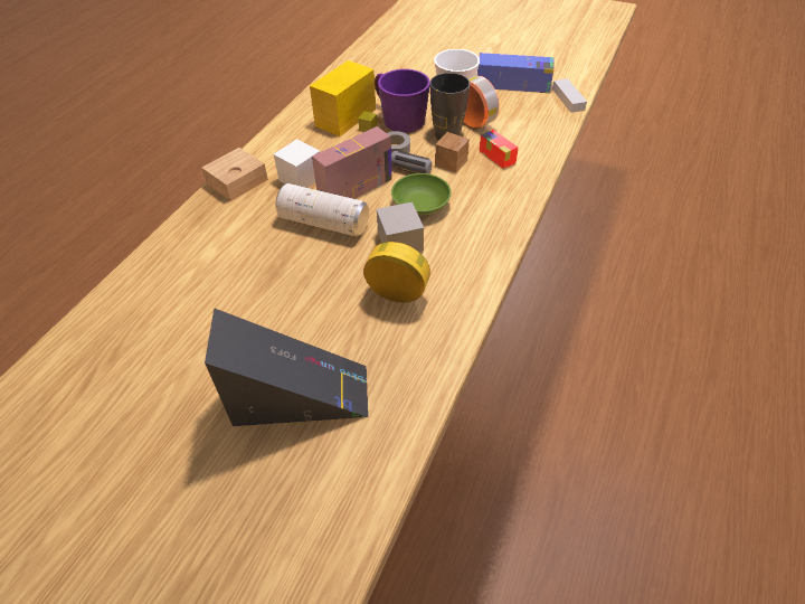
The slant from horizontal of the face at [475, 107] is 90 degrees.
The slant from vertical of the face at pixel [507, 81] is 0 degrees.
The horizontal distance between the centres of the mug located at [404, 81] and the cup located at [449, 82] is 0.09 metres.
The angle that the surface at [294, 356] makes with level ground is 39 degrees.
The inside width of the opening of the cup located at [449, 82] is 0.06 metres.
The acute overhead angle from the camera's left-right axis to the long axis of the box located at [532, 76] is 9 degrees.
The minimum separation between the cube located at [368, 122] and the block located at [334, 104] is 0.01 metres.
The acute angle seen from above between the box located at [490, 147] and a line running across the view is 55 degrees.
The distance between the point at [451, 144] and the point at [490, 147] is 0.07 metres.
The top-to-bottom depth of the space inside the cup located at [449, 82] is 0.09 metres.
